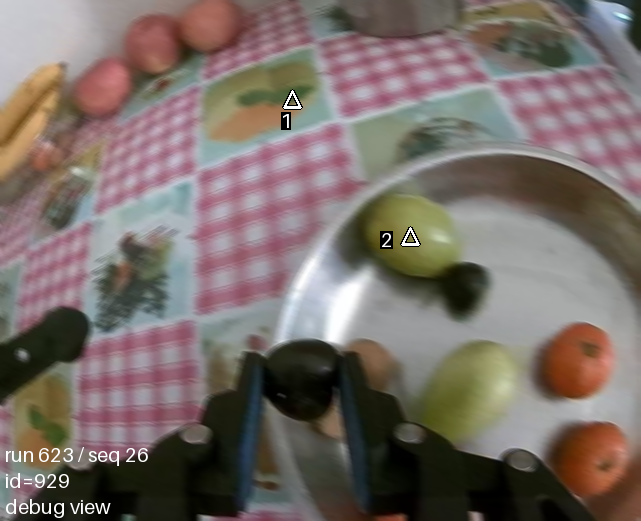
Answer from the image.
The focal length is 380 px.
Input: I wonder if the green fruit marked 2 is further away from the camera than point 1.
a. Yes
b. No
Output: b
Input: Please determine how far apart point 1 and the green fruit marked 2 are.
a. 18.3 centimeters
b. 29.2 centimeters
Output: a
